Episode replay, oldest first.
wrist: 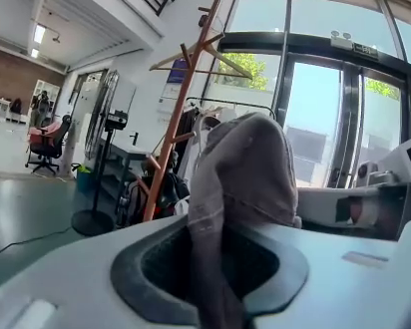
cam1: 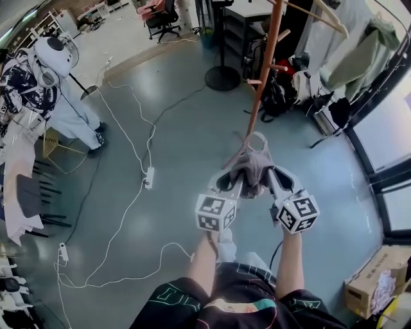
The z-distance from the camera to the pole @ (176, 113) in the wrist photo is 50 centimetres.
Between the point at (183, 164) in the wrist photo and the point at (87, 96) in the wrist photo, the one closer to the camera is the point at (183, 164) in the wrist photo.
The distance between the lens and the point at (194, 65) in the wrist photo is 48 centimetres.
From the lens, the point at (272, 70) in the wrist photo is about 154 centimetres away.
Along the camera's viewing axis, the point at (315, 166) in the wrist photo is 138 centimetres out.
